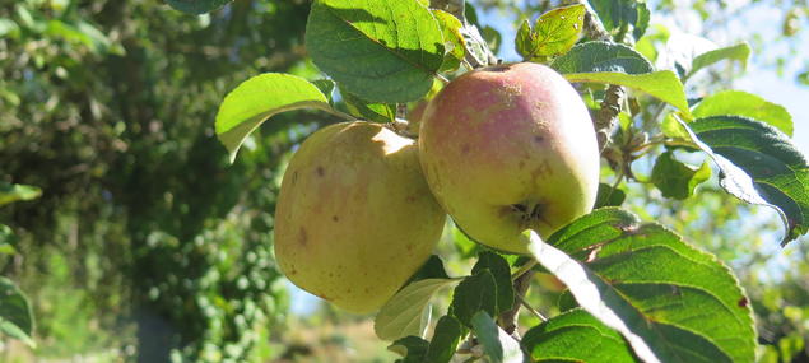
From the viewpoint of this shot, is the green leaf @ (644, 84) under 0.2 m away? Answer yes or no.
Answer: No
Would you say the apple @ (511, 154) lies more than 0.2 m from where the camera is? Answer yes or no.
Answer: Yes
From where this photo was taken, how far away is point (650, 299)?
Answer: 0.352 m
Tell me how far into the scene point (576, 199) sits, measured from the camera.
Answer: 0.384 m
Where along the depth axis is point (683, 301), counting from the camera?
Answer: 0.348 m
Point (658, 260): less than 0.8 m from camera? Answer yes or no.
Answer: Yes
